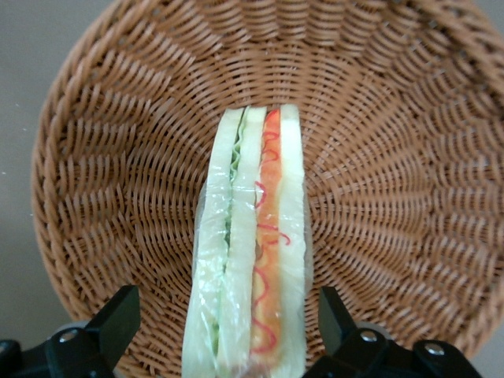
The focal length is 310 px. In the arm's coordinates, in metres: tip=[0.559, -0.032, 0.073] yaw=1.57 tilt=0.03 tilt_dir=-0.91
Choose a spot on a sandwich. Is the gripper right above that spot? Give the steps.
Sandwich: at (252, 228)
Spot straight below the gripper: (231, 290)
Offset right in the picture ~ 0.012 m
Offset up in the picture ~ 0.039 m
Picture right, in the arm's axes = (cos(yaw), sin(yaw)) = (cos(1.57), sin(1.57)) = (0.001, 1.000)
Picture up, in the arm's axes = (-sin(yaw), cos(yaw)) = (-1.000, 0.001)
Move = offset right * picture right + offset up * picture up = 0.012 * (0.001, 1.000) + 0.039 * (-1.000, 0.001) = (-0.039, 0.012) m
Goal = tip + move = (0.559, -0.032) + (-0.039, 0.012) = (0.520, -0.020) m
Length of the move = sqrt((-0.039)**2 + 0.012**2) = 0.041 m
Lined up (within 0.02 m)? 0.041 >= 0.02, so no
